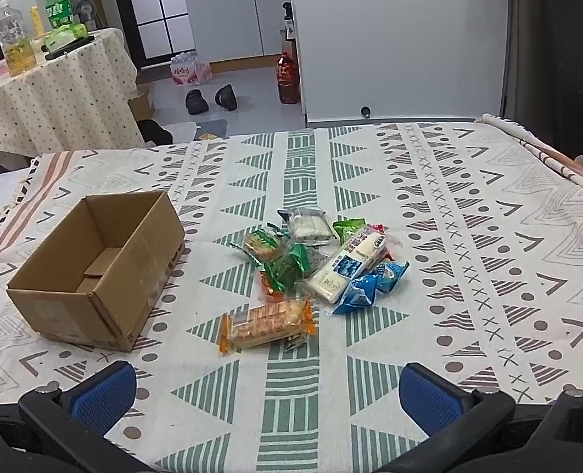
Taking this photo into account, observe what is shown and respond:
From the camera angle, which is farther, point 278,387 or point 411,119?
point 411,119

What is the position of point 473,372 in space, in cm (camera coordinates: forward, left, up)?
(35.2, -17.7, -12.8)

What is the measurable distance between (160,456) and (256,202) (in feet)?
1.401

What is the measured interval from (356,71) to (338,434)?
1.651 m

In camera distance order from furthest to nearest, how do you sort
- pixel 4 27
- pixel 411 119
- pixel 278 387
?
pixel 411 119
pixel 4 27
pixel 278 387

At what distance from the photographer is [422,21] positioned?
149.8cm

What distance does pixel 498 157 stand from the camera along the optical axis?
0.673m

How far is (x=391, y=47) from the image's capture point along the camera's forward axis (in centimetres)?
159.5

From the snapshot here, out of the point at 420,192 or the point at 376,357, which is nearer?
the point at 376,357

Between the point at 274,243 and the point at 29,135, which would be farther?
the point at 29,135

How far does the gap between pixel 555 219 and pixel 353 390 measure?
1.331ft

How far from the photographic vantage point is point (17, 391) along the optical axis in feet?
1.281

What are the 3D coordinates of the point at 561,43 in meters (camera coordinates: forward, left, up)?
(0.627, -0.550, 0.399)

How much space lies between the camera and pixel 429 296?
45.9cm

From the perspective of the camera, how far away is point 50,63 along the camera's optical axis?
34.23 inches

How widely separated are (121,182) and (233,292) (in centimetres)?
44.1

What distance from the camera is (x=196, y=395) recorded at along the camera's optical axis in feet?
1.285

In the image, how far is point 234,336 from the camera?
417 mm

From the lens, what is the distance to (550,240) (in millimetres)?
500

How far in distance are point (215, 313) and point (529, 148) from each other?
0.651 meters

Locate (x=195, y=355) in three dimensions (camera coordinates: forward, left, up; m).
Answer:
(0.426, 0.104, -0.129)

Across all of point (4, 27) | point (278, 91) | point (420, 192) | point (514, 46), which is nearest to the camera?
point (420, 192)

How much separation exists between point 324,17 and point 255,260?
141.9cm
